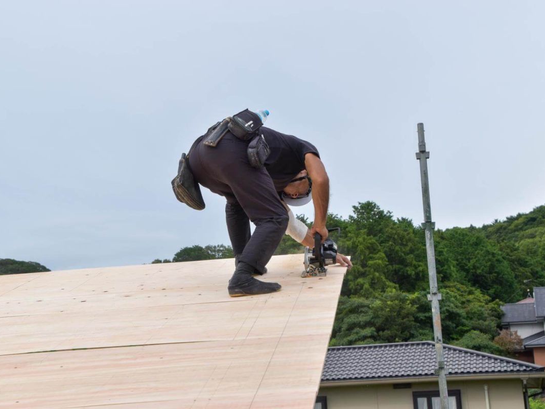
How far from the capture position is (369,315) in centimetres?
2671

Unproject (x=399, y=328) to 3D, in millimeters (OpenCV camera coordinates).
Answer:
(5366, 5247, 26384)

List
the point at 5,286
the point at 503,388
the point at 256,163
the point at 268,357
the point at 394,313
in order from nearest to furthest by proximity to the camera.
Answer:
1. the point at 268,357
2. the point at 256,163
3. the point at 5,286
4. the point at 503,388
5. the point at 394,313

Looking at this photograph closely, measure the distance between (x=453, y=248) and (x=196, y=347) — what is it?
144 feet

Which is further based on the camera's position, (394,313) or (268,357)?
(394,313)

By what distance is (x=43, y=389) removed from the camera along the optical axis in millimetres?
2366

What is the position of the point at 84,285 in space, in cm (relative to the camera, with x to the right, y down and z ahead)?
(-134, 58, 448)

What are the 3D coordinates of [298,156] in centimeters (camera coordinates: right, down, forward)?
(16, -30, 390)

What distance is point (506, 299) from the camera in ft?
140

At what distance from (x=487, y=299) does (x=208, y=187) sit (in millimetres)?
35609

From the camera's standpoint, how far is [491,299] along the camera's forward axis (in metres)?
41.0

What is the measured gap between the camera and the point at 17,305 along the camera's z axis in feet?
13.0

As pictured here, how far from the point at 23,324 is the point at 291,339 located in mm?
1635

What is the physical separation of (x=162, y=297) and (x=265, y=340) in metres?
1.34

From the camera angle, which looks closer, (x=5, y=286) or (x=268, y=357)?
(x=268, y=357)

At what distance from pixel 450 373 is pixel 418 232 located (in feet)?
107

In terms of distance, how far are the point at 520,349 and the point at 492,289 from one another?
1193 cm

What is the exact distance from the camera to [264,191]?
11.7ft

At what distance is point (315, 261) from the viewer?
13.3ft

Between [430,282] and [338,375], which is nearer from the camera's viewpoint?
[430,282]

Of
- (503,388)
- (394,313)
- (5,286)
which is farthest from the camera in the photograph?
(394,313)

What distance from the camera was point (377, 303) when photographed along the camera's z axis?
26.8 metres

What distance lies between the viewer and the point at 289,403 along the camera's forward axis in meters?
1.98
